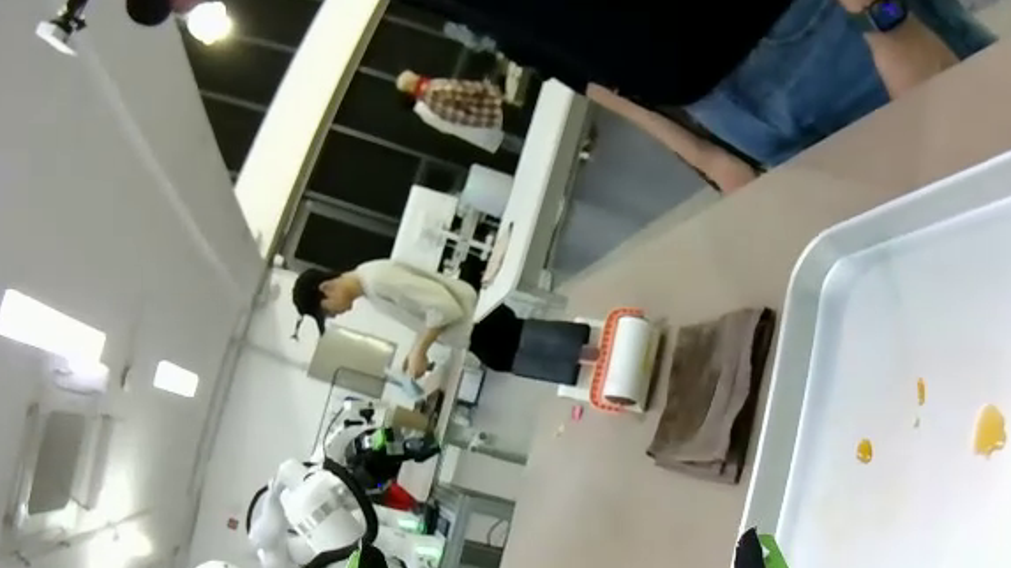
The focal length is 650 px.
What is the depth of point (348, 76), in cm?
538.0
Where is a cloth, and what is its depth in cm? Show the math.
Position in the image: (706, 418)
Opposite edges: (692, 473), (728, 315)
Apparent span = sqrt((728 - 692)^2 + (473 - 315)^2) = 162 px
Real span: about 16.6 cm
Distance from the camera = focal length * real span / apparent span = 650 * 16.6 / 162 = 66.6 cm
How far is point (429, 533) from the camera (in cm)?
257.7
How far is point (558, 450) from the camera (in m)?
1.064
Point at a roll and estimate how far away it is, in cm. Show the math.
Position in the image: (629, 367)
Opposite edges: (622, 404), (639, 317)
Apparent span = sqrt((639 - 622)^2 + (404 - 317)^2) = 89 px
Real span: about 10.9 cm
Distance from the camera = focal length * real span / apparent span = 650 * 10.9 / 89 = 79.6 cm
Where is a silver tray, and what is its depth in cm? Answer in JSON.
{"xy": [957, 288], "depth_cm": 36.9}
